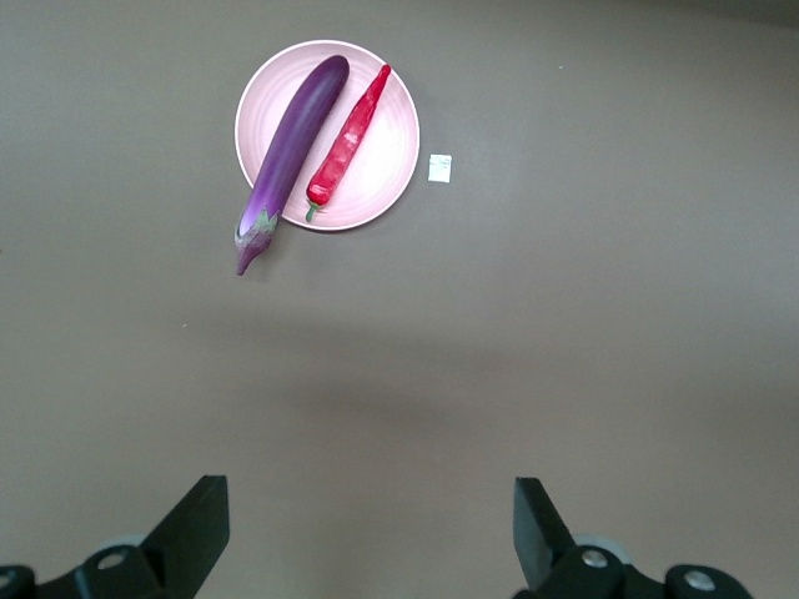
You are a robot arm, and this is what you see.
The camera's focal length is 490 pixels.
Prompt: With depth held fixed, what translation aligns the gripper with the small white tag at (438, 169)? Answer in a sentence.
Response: The horizontal and vertical correction to target the small white tag at (438, 169) is 5.0 cm right and 18.2 cm up.

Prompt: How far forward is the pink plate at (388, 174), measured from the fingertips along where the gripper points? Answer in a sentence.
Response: Depth-wise, along the approach, the pink plate at (388, 174) lies in front of the fingers by 39.3 cm.

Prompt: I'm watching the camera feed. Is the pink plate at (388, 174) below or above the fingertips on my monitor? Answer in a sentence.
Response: In the image, the pink plate at (388, 174) is above the fingertips.

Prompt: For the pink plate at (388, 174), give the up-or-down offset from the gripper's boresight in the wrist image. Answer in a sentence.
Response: In the wrist view, the vertical jog that puts the tool tip in line with the pink plate at (388, 174) is 17.5 cm up.

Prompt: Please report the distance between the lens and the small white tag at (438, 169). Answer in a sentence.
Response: In camera coordinates, the small white tag at (438, 169) has a depth of 54.9 cm.

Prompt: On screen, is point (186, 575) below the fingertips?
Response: Yes.

